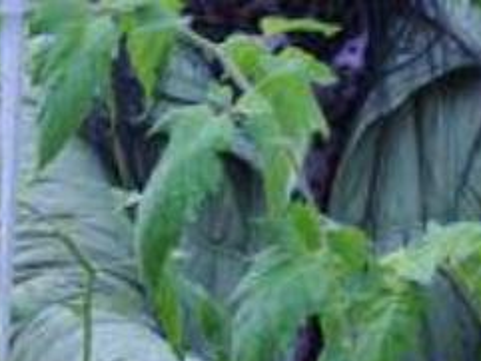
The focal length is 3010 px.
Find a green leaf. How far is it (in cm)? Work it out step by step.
Location: (178, 198)
Endpoints: (170, 342), (200, 106)
Size in pixels = √((200 − 170)² + (342 − 106)²) = 238 px
Real size ≈ 12.5 cm
Distance from the camera = focal length × real size / size in pixels = 3010 × 12.5 / 238 = 158.1 cm
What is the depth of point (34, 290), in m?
1.96
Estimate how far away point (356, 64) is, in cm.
204.4
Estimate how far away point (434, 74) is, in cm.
203.9
